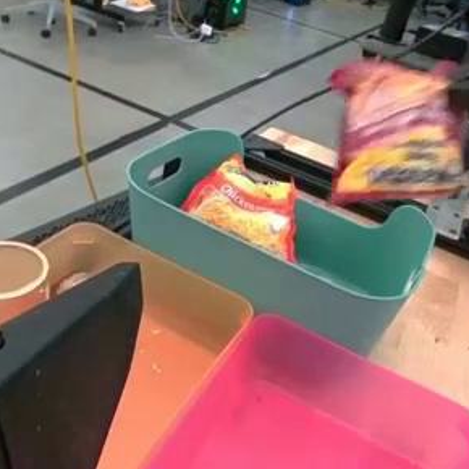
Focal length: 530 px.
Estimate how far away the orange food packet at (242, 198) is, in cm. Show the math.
Real size ≈ 10.4 cm
Edge pixels: (204, 180), (294, 224)
Size in pixels = √((294 - 204)² + (224 - 180)²) = 100 px
Depth = focal length × real size / size in pixels = 530 × 10.4 / 100 = 55.1 cm
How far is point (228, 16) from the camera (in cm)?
471.6
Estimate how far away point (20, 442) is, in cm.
6.4
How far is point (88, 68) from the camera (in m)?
3.243
